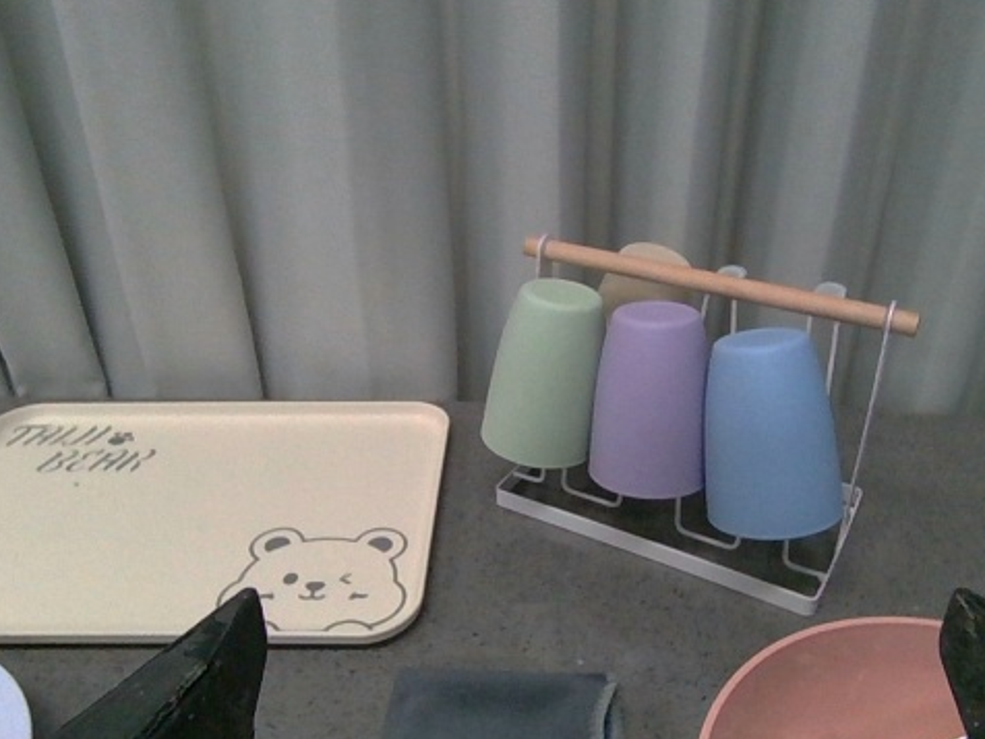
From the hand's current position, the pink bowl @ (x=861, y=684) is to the right.
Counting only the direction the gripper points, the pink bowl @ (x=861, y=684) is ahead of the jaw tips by 0.177 metres.
